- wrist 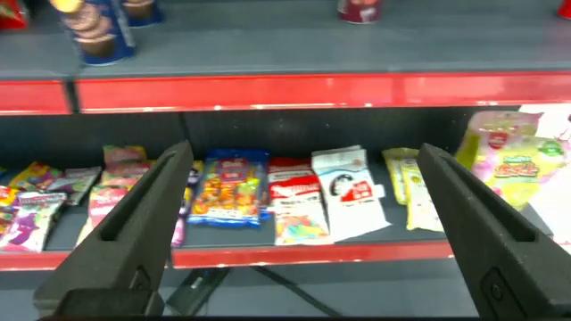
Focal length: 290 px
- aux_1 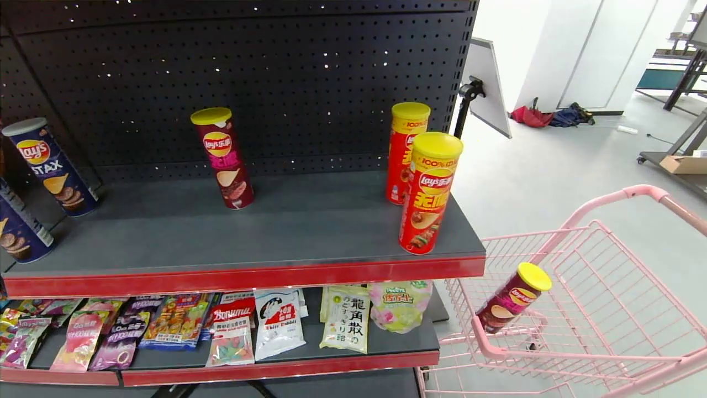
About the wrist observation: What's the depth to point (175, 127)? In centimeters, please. 76.9
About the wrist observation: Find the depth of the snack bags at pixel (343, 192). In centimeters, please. 68.8
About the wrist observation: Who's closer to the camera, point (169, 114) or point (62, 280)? point (62, 280)
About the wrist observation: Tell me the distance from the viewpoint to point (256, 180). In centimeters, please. 72.5
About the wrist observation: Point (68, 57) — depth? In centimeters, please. 38.8
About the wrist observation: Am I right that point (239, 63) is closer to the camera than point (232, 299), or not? yes
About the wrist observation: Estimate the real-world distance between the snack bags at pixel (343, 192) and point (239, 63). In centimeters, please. 42.2
